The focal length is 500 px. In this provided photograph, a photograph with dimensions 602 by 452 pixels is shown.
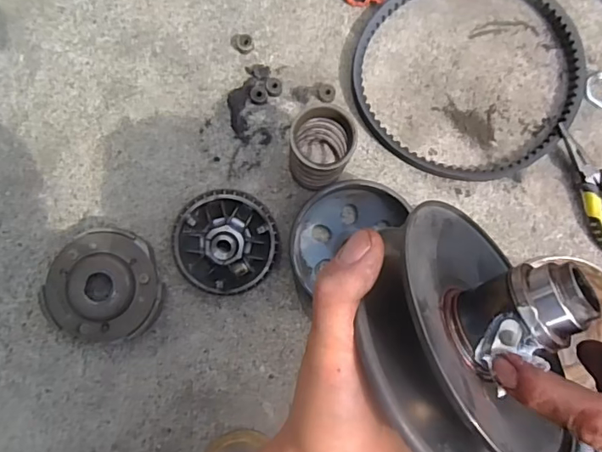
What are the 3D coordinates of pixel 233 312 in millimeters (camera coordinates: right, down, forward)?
(-70, 89, 517)

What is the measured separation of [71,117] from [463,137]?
0.42 m

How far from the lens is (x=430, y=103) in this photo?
0.54 m

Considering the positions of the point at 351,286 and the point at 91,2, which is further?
the point at 91,2

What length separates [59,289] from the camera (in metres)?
0.48

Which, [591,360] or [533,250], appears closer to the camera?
[591,360]

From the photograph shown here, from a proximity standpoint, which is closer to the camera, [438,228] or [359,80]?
[438,228]

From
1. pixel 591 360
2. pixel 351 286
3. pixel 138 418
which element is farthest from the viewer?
pixel 138 418

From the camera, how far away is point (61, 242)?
511 millimetres

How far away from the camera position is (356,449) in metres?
0.23

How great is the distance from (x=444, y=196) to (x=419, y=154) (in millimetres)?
53

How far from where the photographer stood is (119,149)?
523 mm

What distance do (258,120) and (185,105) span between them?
0.08 meters

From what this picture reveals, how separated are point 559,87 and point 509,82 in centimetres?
5.6

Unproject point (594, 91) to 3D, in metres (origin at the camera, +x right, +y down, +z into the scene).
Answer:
(0.325, -0.149, 0.542)

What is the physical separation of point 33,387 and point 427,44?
21.30 inches

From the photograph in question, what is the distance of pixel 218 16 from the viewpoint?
540mm

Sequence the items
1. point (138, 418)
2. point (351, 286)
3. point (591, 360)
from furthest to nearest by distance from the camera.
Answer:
point (138, 418) → point (591, 360) → point (351, 286)

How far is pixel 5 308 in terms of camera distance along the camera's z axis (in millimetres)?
502

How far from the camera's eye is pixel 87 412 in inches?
19.47

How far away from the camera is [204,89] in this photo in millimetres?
533

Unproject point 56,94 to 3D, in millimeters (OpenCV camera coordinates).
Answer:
(-255, -137, 526)

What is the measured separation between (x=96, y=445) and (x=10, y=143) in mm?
317
